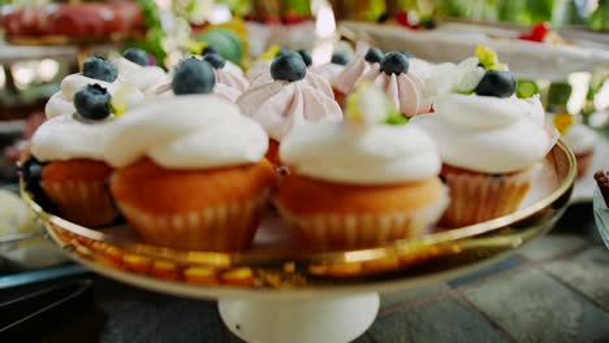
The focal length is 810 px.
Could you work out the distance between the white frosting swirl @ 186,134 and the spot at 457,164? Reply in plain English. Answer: It comes to 12.4 centimetres.
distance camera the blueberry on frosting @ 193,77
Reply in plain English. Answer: I'd say 34.1 centimetres.
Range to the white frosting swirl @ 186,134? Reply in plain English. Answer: Maybe 33.1 centimetres.
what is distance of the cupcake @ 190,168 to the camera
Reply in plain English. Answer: 33.2 centimetres, roughly.
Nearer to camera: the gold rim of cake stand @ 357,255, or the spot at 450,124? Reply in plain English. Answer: Going with the gold rim of cake stand @ 357,255.
